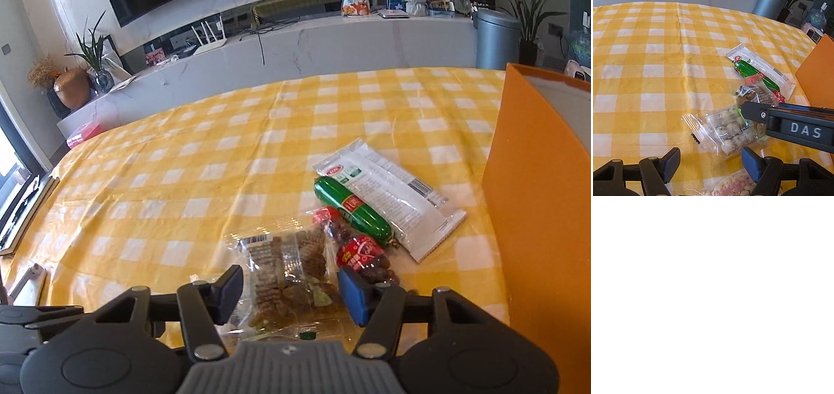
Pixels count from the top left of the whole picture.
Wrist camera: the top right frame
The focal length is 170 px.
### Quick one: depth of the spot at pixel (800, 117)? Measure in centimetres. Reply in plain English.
In camera coordinates, the spot at pixel (800, 117) has a depth of 9.4 centimetres.

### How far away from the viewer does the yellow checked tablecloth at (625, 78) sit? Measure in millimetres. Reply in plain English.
The z-distance from the camera to the yellow checked tablecloth at (625, 78) is 206 millimetres.

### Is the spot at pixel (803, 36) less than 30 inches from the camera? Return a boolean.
True

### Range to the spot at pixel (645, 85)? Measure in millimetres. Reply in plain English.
Looking through the camera, the spot at pixel (645, 85) is about 208 millimetres away.

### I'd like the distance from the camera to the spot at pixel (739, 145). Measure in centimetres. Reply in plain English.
Looking through the camera, the spot at pixel (739, 145) is about 17.9 centimetres away.

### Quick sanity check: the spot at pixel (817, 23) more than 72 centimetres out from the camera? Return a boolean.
True

